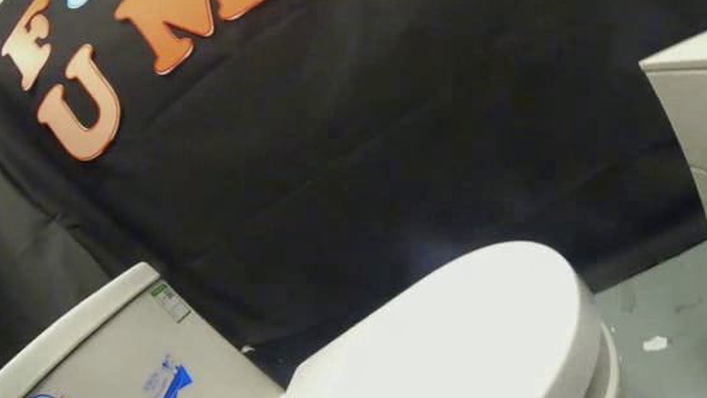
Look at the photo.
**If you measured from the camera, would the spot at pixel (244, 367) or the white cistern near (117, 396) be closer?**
The white cistern near (117, 396).

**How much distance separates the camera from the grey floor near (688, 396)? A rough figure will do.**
~19 in.

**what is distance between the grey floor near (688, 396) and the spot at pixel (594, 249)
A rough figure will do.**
~26 in.

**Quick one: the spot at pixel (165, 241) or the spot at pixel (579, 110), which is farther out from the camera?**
The spot at pixel (165, 241).

